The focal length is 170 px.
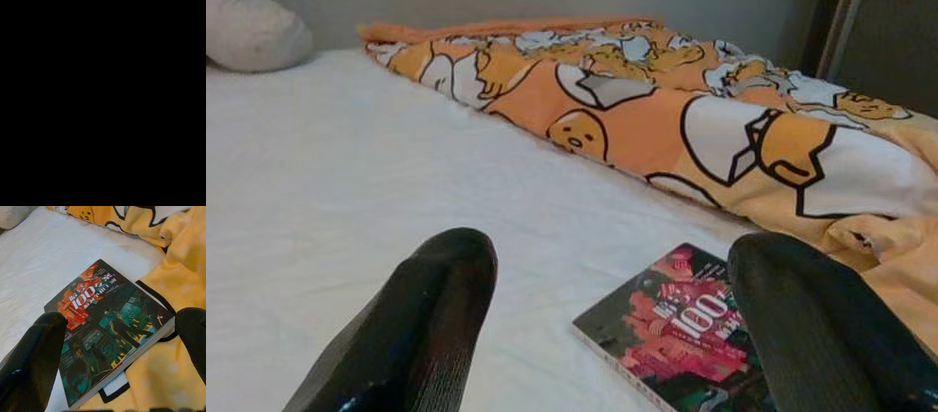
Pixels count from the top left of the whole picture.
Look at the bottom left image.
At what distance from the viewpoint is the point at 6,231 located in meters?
0.934

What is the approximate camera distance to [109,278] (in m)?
0.269

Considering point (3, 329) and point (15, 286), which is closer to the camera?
point (3, 329)

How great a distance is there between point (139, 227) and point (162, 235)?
66mm

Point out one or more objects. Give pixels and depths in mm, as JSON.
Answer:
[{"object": "paperback book", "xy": [105, 330], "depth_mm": 212}]

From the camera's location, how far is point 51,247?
506mm

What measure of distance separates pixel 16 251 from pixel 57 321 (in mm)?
665

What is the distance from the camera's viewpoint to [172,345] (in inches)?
6.88

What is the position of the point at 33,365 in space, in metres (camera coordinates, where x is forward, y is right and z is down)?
(0.063, -0.025, 0.020)

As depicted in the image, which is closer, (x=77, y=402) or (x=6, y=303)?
(x=77, y=402)

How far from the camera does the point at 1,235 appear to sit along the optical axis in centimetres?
92.7

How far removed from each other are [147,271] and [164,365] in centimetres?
14.2

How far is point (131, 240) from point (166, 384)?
0.260m

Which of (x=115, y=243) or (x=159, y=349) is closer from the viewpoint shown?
(x=159, y=349)

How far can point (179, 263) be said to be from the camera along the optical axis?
18.3 centimetres

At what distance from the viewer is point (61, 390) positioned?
21.1 cm

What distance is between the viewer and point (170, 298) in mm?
195

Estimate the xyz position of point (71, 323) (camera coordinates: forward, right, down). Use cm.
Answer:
(25.5, -4.6, 2.1)
